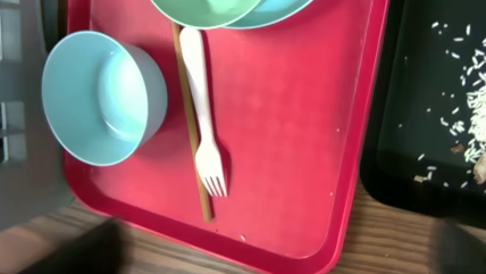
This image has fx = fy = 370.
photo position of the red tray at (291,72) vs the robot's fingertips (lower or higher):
higher
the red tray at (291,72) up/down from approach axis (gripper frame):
down 3.7 centimetres
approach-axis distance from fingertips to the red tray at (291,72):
21.8 centimetres
